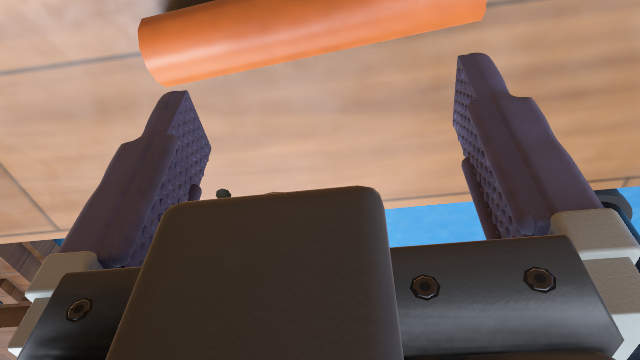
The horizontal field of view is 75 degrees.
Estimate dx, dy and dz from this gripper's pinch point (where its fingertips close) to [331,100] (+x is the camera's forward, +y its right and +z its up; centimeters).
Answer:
(10.2, 0.6, 2.1)

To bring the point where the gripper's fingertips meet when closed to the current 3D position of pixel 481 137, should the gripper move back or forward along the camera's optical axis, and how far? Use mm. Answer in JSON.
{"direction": "back", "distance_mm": 45}

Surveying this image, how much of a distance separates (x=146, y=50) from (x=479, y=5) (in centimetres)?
15.5

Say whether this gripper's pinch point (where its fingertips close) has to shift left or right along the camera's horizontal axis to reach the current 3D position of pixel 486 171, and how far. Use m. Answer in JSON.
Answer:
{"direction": "right", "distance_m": 0.046}

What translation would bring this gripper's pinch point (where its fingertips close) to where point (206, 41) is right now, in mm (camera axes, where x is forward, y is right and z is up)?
(41, -54, 37)

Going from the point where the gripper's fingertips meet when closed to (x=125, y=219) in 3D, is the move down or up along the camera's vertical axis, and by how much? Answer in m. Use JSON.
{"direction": "down", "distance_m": 0.038}

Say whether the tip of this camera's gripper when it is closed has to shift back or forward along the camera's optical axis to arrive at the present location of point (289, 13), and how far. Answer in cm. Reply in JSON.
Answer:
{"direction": "forward", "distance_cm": 3.2}

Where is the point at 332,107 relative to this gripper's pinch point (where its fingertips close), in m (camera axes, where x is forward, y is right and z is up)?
(0.106, 0.007, 0.018)

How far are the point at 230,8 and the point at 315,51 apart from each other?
44mm

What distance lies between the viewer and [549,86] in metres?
0.249

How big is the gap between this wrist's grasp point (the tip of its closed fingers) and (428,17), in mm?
72

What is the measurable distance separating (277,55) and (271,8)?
0.070ft

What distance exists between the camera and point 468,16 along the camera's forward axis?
18.8 cm

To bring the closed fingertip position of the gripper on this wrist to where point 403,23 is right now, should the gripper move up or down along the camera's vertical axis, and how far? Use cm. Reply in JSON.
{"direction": "up", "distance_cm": 4.3}

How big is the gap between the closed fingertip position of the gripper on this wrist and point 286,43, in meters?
0.056

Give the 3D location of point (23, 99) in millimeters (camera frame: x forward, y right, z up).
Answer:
(261, -185, 50)

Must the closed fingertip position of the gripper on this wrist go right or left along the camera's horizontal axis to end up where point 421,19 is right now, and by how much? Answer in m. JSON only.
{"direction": "right", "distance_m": 0.044}

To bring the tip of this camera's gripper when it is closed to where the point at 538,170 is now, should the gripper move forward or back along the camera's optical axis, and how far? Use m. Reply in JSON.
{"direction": "back", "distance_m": 0.060}

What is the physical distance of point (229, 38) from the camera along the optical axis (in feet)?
0.640

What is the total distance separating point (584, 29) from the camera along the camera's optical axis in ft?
0.738
